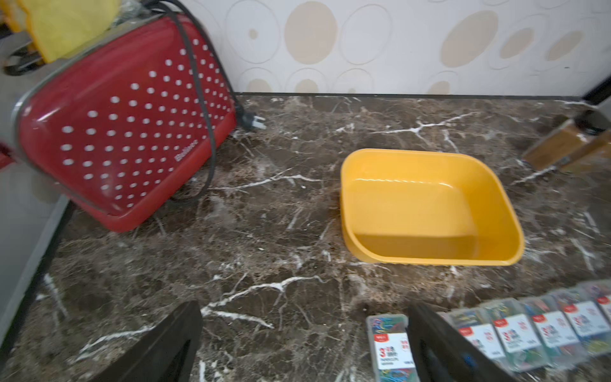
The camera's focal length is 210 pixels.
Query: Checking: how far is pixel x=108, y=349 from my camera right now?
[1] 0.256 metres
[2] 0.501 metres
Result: 1
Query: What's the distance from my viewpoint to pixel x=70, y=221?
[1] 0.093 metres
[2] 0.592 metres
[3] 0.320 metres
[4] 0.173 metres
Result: 3
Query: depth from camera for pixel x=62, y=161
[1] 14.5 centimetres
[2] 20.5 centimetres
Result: 2
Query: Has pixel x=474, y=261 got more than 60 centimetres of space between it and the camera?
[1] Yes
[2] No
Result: 2
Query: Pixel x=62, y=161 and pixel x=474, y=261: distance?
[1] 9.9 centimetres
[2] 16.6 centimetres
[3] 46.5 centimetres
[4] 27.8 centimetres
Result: 3
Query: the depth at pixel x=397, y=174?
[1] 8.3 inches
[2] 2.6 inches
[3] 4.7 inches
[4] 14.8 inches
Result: 4
